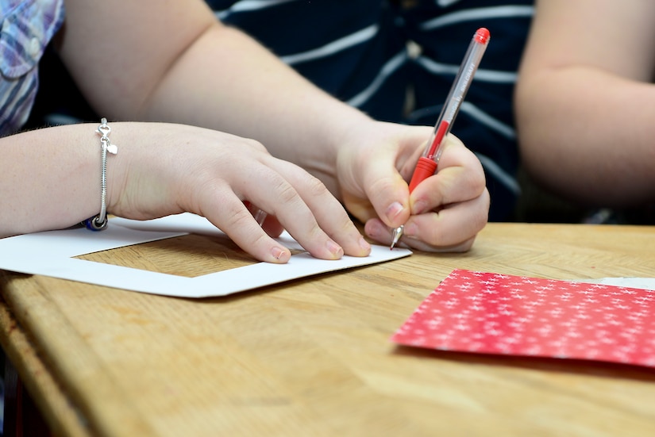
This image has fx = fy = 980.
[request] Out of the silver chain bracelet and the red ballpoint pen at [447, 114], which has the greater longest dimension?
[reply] the red ballpoint pen
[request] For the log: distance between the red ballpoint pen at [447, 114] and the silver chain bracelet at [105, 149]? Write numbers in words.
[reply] twenty centimetres
